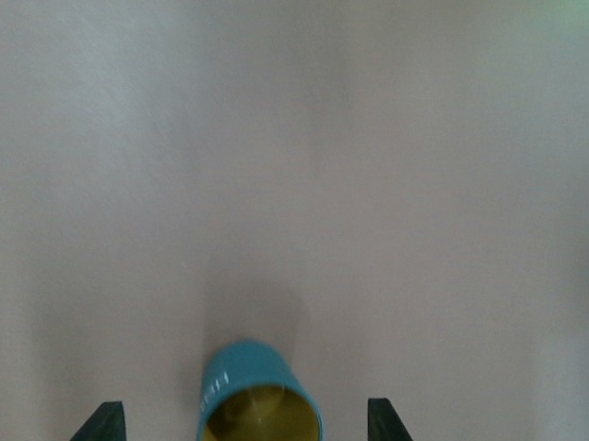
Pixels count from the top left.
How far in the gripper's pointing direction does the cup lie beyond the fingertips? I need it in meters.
Around 0.165 meters to go.
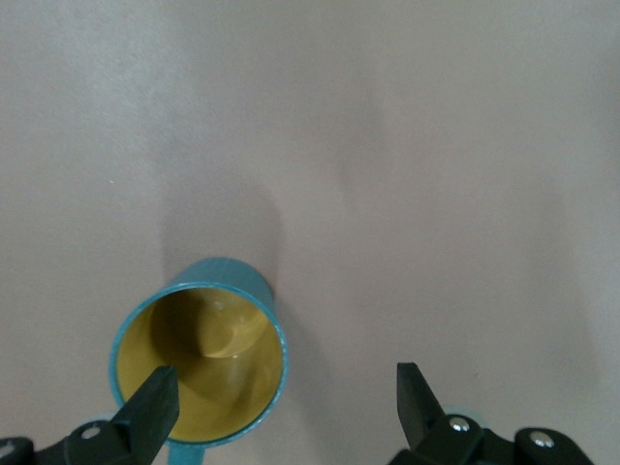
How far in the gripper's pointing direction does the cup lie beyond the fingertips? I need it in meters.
Around 0.098 meters to go.
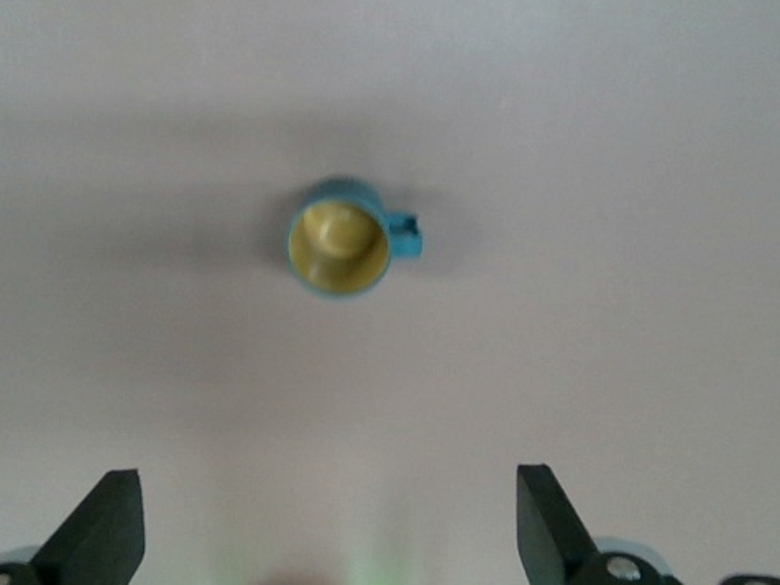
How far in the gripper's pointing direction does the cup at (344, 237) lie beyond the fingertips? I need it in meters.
Around 0.405 meters to go.
